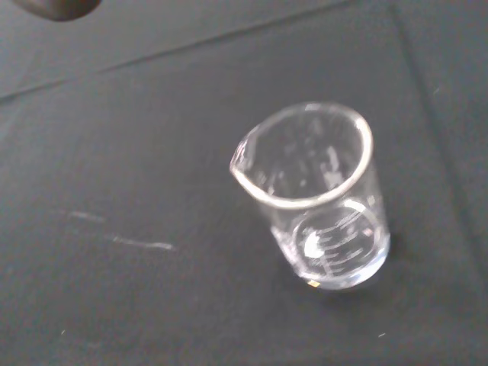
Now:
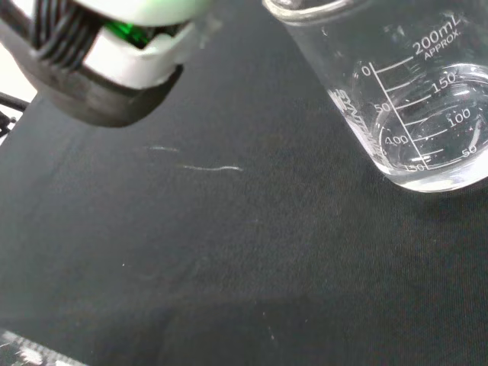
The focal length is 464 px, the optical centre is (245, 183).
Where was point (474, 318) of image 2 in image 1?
out of view
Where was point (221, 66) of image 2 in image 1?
[138, 139]
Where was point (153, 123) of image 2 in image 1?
[69, 186]
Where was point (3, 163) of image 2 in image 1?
out of view
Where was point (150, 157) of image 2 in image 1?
[72, 223]
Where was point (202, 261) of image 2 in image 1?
[147, 332]
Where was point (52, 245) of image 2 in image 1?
out of view
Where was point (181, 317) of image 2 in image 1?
out of view
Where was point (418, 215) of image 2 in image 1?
[320, 304]
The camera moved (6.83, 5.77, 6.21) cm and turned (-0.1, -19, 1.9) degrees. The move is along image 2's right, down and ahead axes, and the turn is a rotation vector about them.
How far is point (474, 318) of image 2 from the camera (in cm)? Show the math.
Match in image 1: out of view, so can't triangulate
Depth ≈ 16.0 cm
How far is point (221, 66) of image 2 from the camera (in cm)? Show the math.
Match in image 1: (138, 139)
Lens distortion: small
Without the rotation = (138, 139) rotated by (0.1, 19, -1.9) degrees = (292, 140)
Disparity in y = 140 − 66 = 74 px
Pixels from centre = 140 − 183 = -43 px
Depth = (focal length × move down − pixels from centre × move ahead) ÷ disparity = (464 × 5.77 − (-43) × 6.21) ÷ 74 = (2677.28 − (-267.03)) ÷ 74 = 2944.31 ÷ 74 = 39.8 cm
